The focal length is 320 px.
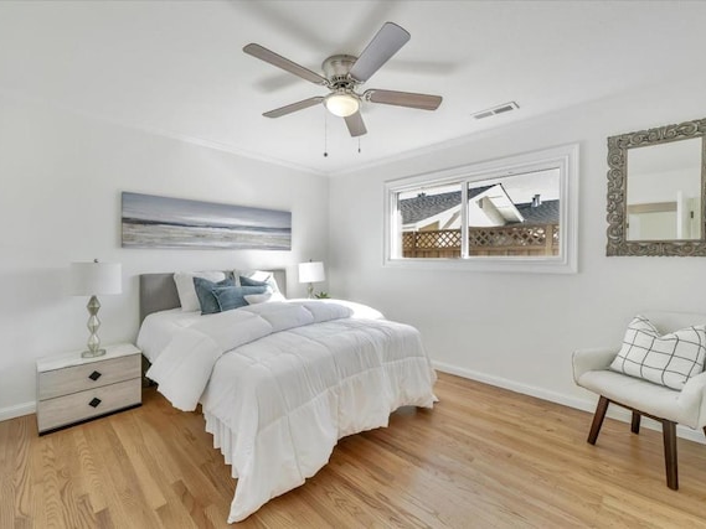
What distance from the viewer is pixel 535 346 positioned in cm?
289

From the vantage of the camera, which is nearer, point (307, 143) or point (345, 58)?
point (345, 58)

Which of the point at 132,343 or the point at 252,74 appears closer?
the point at 252,74

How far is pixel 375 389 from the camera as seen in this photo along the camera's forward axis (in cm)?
222

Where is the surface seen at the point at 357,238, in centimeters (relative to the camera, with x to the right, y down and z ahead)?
(8, -36, 447)

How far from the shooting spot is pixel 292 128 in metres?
3.17

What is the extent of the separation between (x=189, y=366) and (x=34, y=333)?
165cm

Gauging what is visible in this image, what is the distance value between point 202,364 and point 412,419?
1597 millimetres

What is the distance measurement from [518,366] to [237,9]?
11.0 feet

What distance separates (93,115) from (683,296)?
15.8ft

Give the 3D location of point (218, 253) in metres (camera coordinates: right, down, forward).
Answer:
(-1.50, -0.13, 3.70)

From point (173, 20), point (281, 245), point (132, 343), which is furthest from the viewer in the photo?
point (281, 245)

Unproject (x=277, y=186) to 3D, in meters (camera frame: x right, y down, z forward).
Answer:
(-0.98, -1.02, 4.25)

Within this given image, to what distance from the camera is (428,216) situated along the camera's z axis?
3.87 meters

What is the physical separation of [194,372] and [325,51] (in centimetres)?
208

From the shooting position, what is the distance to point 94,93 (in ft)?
8.24

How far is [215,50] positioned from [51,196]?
1916mm

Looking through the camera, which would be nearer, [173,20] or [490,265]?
[173,20]

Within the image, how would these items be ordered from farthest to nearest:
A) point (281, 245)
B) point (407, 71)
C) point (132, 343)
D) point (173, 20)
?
point (281, 245)
point (132, 343)
point (407, 71)
point (173, 20)

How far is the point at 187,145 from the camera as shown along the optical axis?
11.3ft

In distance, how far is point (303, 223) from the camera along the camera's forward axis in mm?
4567

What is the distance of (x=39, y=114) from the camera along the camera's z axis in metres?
2.65

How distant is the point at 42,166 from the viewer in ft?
8.76
